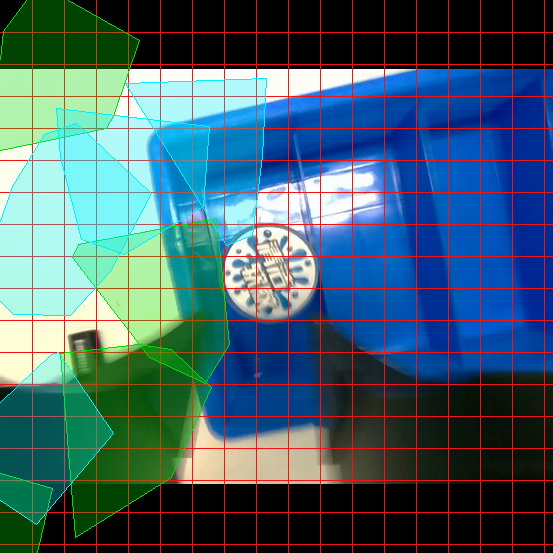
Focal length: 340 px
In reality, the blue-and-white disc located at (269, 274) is 6.1 cm wide.
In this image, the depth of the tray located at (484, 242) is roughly 27.5 cm.
